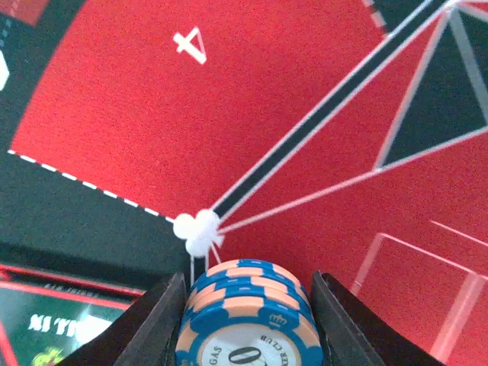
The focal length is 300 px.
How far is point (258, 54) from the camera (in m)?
0.097
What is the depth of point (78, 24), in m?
0.098
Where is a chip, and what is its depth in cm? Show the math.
Position in the image: (255, 331)
Endpoints: (181, 330), (316, 330)
Size in the image = 316 - 181 = 135 px
Actual size ≈ 3.5 cm
Depth = focal length · actual size / size in the image = 300 · 3.5 / 135 = 7.8 cm
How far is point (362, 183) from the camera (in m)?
0.099
